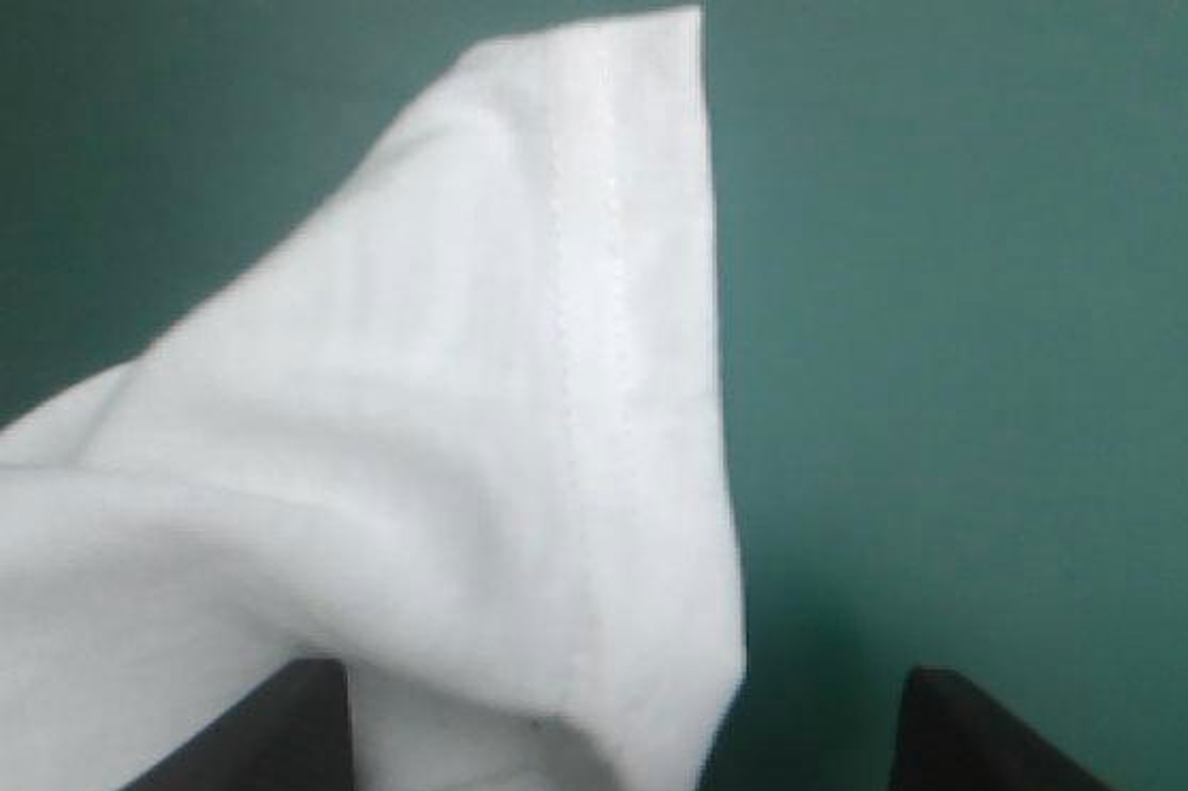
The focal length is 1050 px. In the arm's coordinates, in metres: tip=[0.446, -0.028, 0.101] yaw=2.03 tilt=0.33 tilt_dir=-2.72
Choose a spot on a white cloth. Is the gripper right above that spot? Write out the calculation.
White cloth: at (423, 457)
Going straight down, the gripper lands at: (623, 726)
Gap right in the image: about -0.023 m
Gap up in the image: about 0.032 m
Image right, in the arm's axes = (cos(yaw), sin(yaw)) = (cos(2.03), sin(2.03)) = (-0.443, 0.896)
Image up, in the arm's axes = (-sin(yaw), cos(yaw)) = (-0.896, -0.443)
Move = gap right * image right + gap up * image up = -0.023 * (-0.443, 0.896) + 0.032 * (-0.896, -0.443) = (-0.018, -0.035) m
Goal = tip + move = (0.446, -0.028) + (-0.018, -0.035) = (0.428, -0.063) m
Length of the move = sqrt((-0.018)^2 + (-0.035)^2) = 0.039 m
Lined up (within 0.02 m)? 0.039 >= 0.02, so no
